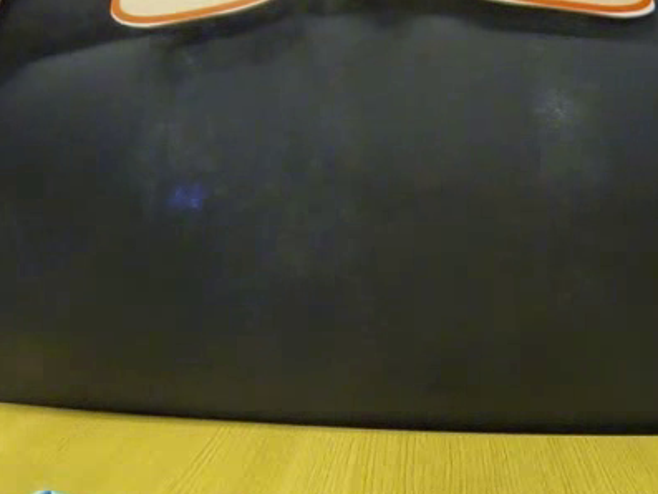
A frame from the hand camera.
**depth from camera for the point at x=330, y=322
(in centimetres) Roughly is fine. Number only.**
36

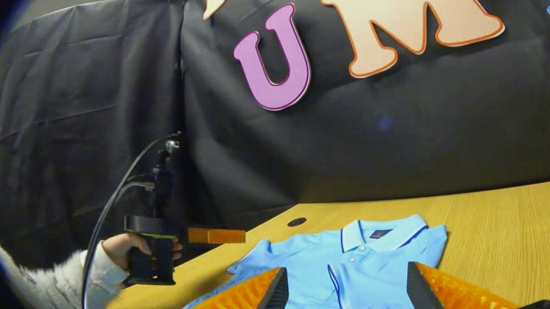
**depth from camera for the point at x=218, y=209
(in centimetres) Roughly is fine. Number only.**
103

